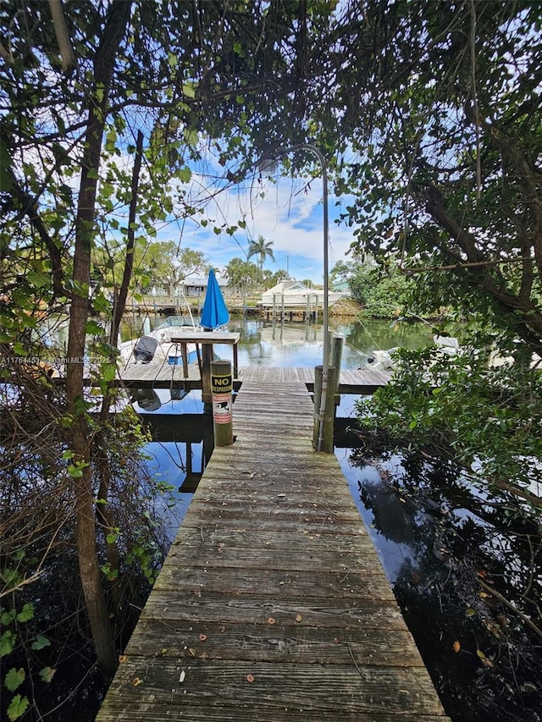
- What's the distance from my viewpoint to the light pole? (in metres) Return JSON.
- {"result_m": 3.71}
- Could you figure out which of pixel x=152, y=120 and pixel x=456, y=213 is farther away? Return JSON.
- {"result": "pixel x=456, y=213"}
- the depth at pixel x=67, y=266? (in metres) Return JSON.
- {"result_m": 2.41}
